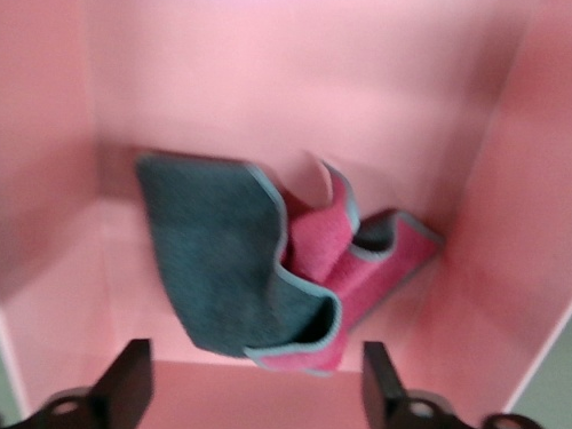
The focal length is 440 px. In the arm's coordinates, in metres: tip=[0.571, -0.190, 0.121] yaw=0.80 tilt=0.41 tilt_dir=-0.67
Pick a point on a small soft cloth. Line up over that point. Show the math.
Small soft cloth: pixel (268, 299)
Going straight down, the gripper lands at: (260, 207)
Error right in the picture ≈ 0.003 m
Error up in the picture ≈ -0.040 m
Picture right, in the arm's axes = (cos(yaw), sin(yaw)) = (cos(0.80), sin(0.80)) = (0.697, 0.717)
Picture up, in the arm's axes = (-sin(yaw), cos(yaw)) = (-0.717, 0.697)
Move = error right · picture right + error up · picture up = 0.003 · (0.697, 0.717) + (-0.040) · (-0.717, 0.697) = (0.031, -0.026) m
New position = tip + move = (0.571, -0.190) + (0.031, -0.026) = (0.602, -0.216) m
Length of the move = √(0.031² + (-0.026)²) = 0.040 m
Already lined up (within 0.02 m)? 0.040 ≥ 0.02, so no
